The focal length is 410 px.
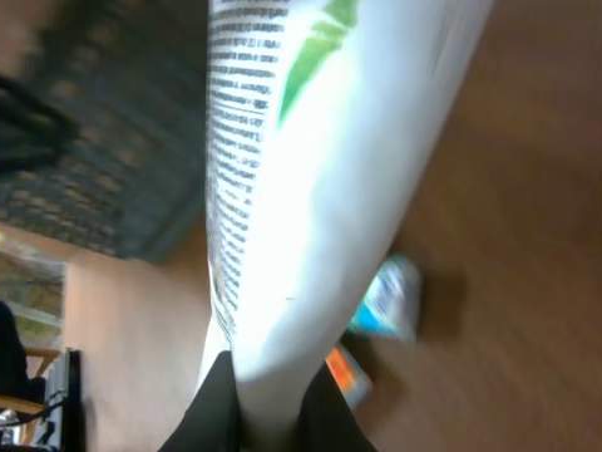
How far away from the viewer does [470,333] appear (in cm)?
27.3

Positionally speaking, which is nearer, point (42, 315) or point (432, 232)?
point (432, 232)

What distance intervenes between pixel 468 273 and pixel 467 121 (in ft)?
0.450

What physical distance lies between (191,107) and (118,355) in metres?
0.356

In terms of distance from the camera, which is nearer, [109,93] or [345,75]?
[345,75]

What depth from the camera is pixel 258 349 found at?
79mm

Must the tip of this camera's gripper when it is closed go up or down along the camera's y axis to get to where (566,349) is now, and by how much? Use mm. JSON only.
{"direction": "down", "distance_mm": 34}

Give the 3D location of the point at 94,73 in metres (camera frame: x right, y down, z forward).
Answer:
(-0.227, -0.168, 0.425)

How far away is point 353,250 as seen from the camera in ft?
0.251

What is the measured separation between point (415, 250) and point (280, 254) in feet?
0.871

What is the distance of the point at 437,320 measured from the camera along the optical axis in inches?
11.46

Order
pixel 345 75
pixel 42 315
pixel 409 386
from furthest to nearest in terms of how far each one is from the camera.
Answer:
pixel 42 315 > pixel 409 386 > pixel 345 75

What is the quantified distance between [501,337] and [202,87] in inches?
16.15

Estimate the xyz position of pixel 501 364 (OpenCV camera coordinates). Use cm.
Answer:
(11.9, 8.3, 25.4)

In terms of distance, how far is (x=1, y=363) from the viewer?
1.573m

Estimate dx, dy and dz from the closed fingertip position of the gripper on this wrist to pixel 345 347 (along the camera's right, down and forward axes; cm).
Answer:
(4.4, 6.1, 23.2)

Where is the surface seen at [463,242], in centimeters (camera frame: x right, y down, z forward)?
(11.7, 1.2, 30.6)

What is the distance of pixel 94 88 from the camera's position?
1.424 ft

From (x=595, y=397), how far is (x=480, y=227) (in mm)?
120

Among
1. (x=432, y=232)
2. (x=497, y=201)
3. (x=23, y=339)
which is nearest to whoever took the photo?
(x=497, y=201)

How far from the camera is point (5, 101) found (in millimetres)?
183

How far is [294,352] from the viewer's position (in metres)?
0.078

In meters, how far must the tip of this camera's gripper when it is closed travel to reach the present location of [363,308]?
0.213

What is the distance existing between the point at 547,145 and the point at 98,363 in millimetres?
608

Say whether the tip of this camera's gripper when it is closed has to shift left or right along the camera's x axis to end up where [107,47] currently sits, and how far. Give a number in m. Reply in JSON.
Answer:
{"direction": "left", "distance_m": 0.199}

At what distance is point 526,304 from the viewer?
0.858 ft
